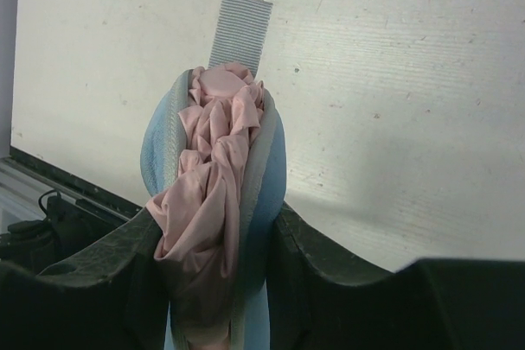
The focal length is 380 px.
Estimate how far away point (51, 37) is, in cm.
60.2
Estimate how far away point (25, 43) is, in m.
0.642
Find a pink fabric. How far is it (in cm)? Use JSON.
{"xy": [195, 207], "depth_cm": 10.2}
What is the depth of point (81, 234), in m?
0.553
